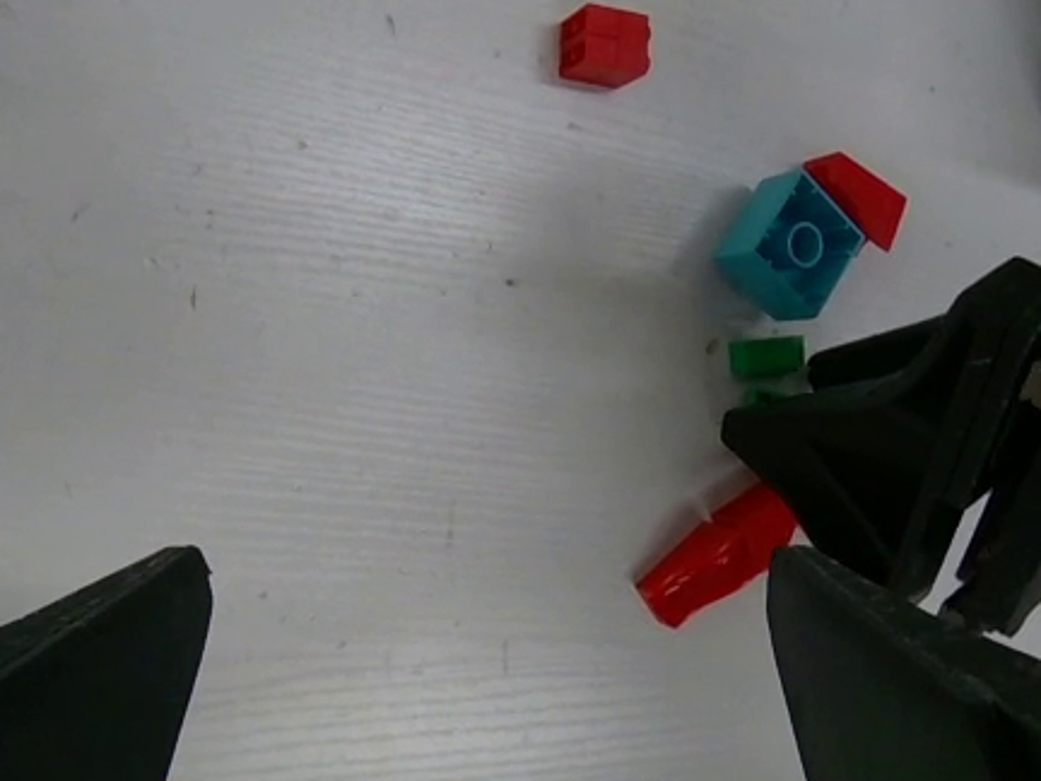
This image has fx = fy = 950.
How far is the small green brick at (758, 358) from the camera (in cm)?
31.7
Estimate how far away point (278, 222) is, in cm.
23.6
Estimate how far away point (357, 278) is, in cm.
24.6
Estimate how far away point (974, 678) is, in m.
0.089
